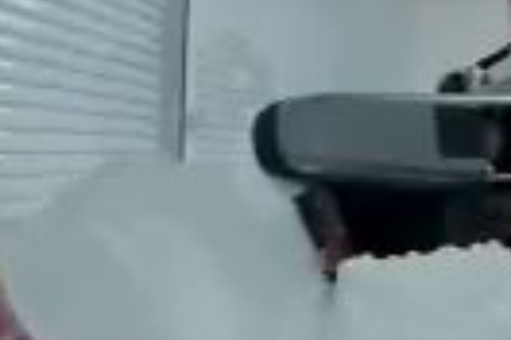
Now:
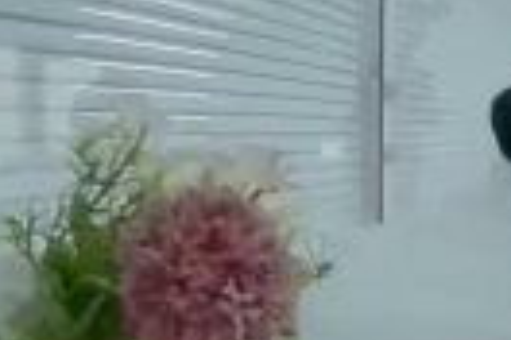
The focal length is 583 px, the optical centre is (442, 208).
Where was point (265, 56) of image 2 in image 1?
[51, 85]
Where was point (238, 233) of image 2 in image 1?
out of view
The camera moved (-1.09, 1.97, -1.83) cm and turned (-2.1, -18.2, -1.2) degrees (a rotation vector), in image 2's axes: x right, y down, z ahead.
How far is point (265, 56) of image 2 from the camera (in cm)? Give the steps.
In image 1: (51, 85)
Lens distortion: too large to triangulate
Estimated depth ≈ 63.3 cm
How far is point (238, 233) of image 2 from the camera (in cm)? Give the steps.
In image 1: out of view, so can't triangulate
Estimated depth ≈ 19.4 cm
